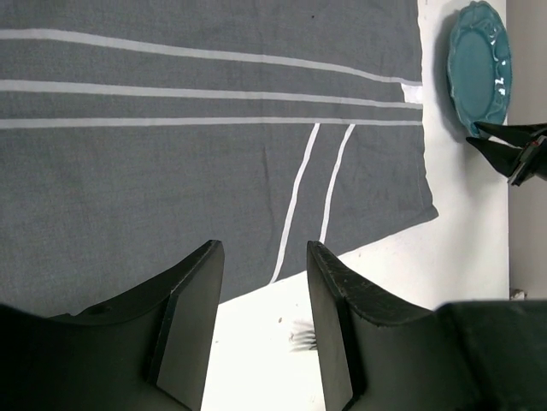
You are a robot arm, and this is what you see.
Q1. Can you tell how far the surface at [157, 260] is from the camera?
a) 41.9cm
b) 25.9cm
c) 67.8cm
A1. b

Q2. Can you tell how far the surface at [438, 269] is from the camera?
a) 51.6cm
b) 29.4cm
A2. a

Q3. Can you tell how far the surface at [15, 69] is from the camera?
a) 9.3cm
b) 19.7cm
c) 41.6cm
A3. b

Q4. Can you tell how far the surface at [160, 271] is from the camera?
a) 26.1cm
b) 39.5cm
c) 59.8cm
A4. a

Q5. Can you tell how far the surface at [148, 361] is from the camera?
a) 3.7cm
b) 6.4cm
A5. b

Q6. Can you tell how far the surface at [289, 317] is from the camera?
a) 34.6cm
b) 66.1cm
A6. a

